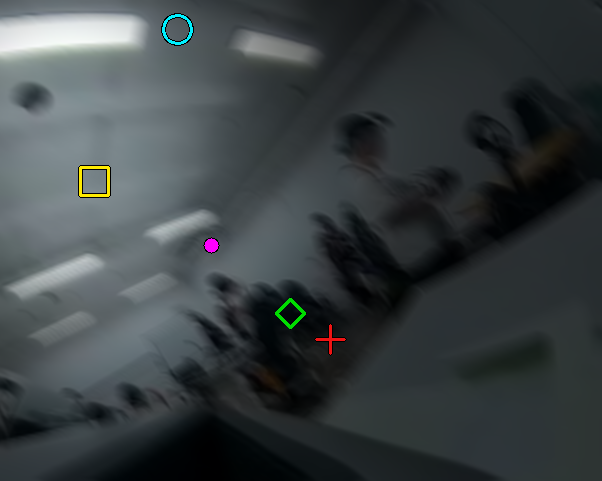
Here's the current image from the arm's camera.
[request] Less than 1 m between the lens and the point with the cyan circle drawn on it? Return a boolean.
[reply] false
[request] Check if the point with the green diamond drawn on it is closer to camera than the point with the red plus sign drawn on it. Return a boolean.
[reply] false
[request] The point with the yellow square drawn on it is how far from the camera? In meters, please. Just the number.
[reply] 3.68
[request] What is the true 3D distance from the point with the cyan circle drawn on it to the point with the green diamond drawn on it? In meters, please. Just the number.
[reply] 4.67
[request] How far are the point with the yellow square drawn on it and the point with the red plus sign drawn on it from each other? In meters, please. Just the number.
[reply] 4.24
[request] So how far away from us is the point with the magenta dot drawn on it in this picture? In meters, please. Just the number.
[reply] 7.02
